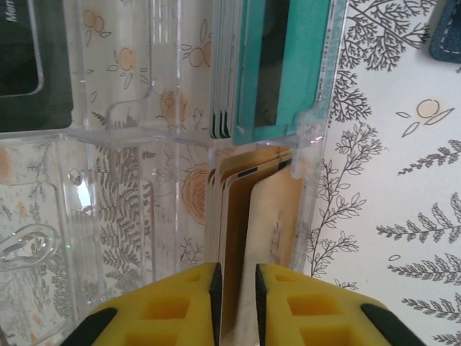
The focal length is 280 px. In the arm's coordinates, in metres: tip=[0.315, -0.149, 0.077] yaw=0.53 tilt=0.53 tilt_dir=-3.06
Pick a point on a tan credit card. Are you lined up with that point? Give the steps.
Tan credit card: pixel (277, 216)
Spot straight below the gripper: (262, 249)
Offset right in the image ≈ 0.002 m
Offset up in the image ≈ 0.010 m
Image right, in the arm's axes = (cos(yaw), sin(yaw)) = (cos(0.53), sin(0.53)) = (0.863, 0.506)
Image up, in the arm's axes = (-sin(yaw), cos(yaw)) = (-0.506, 0.863)
Move = offset right × image right + offset up × image up = 0.002 × (0.863, 0.506) + 0.010 × (-0.506, 0.863) = (-0.003, 0.010) m
Target = tip + move = (0.315, -0.149) + (-0.003, 0.010) = (0.312, -0.139) m
Length of the move = √((-0.003)² + 0.010²) = 0.010 m
Lined up (within 0.02 m)? 0.010 < 0.02, so yes
